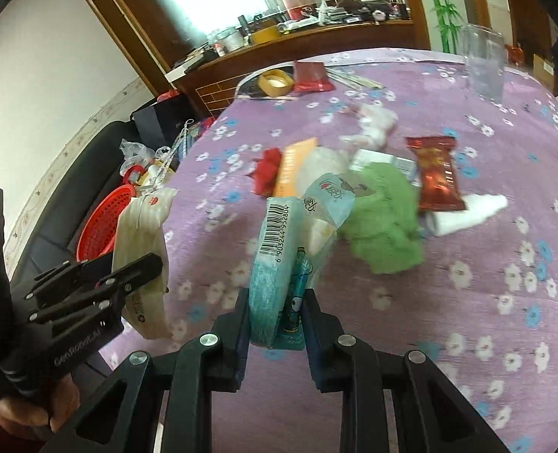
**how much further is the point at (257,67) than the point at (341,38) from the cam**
222 mm.

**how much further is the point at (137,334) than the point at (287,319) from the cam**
137 mm.

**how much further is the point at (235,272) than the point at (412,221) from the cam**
85 mm.

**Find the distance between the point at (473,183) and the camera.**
199 mm.

